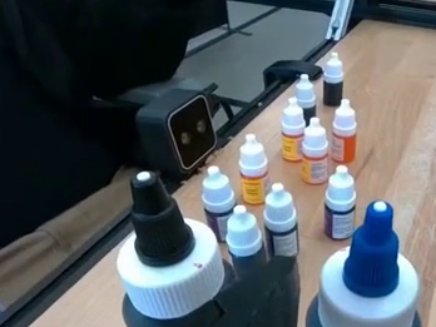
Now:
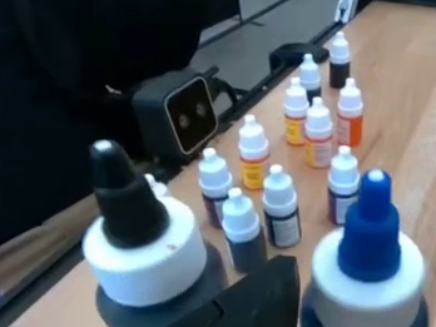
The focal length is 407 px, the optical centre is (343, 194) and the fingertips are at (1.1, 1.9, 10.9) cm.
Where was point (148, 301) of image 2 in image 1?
[174, 314]
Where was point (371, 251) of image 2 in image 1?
[373, 270]
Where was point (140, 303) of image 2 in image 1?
[167, 316]
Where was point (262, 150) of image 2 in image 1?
[261, 168]
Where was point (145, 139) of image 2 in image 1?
[149, 155]
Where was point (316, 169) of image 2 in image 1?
[312, 185]
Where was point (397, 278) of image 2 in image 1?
[395, 294]
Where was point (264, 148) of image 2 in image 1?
[264, 165]
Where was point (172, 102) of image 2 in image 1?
[174, 119]
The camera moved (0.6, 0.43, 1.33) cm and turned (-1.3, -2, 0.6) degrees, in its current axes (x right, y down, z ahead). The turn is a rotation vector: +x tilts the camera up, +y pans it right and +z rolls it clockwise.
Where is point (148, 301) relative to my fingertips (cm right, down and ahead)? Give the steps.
Match in image 1: (174, 314)
Lens distortion: small
Without the rotation = (174, 314) rotated by (1.3, 2, -0.6) degrees = (193, 304)
Disparity in x = 193 - 148 = 45 px
Pixels from centre = 193 - 343 = -150 px
Depth = (focal length · move right - pixels from centre · move ahead) / disparity = (407 · 0.6 - (-150) · 1.33) / 45 = (244.2 - (-199.5)) / 45 = 443.7 / 45 = 9.9 cm
Right of the camera = (x - centre x) · depth / focal length = (148 - 343) · 9.9 / 407 = -4.7 cm
Down from the camera = (y - centre y) · depth / focal length = (301 - 194) · 9.9 / 407 = 2.6 cm
Offset = (right, down, depth) - fingertips = (-4.7, 2.6, 9.9) - (1.1, 1.9, 10.9) = (-5.8, 0.7, -1.0) cm
Between the fingers? no
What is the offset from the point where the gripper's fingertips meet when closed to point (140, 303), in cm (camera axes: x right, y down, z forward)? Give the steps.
Match in image 1: (167, 316)
Lens distortion: small
Without the rotation = (167, 316) rotated by (1.3, 2, -0.6) degrees = (186, 306)
Disparity in x = 186 - 140 = 46 px
Pixels from centre = 186 - 343 = -157 px
Depth = (focal length · move right - pixels from centre · move ahead) / disparity = (407 · 0.6 - (-157) · 1.33) / 46 = (244.2 - (-208.81)) / 46 = 453.01 / 46 = 9.8 cm
Right of the camera = (x - centre x) · depth / focal length = (140 - 343) · 9.8 / 407 = -4.9 cm
Down from the camera = (y - centre y) · depth / focal length = (303 - 194) · 9.8 / 407 = 2.6 cm
Offset = (right, down, depth) - fingertips = (-4.9, 2.6, 9.8) - (1.1, 1.9, 10.9) = (-6.0, 0.7, -1.1) cm
Between the fingers? no
